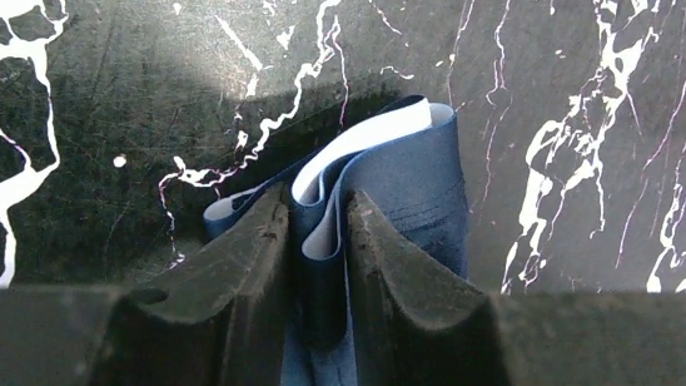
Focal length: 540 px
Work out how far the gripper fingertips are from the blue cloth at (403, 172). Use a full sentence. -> From the end effector fingertips to the blue cloth at (403, 172) it is 1.0 in.
